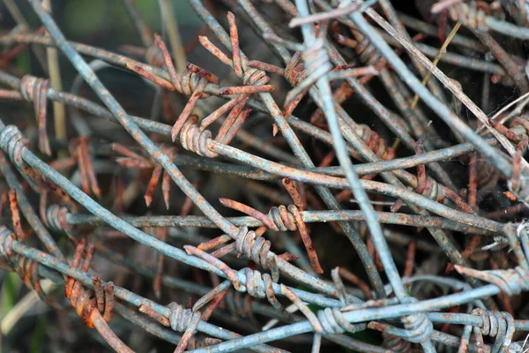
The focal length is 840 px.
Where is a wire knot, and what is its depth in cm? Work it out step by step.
Pixel: (89, 296)
Opposite edges: (78, 242), (94, 326)
Span in pixels = √((94 - 78)² + (326 - 242)²) = 86 px
Actual span ≈ 2.3 cm
Depth = focal length × actual span / span in pixels = 840 × 2.3 / 86 = 22.5 cm
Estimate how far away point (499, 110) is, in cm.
23.5
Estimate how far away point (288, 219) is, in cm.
21.5
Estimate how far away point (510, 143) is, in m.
0.216
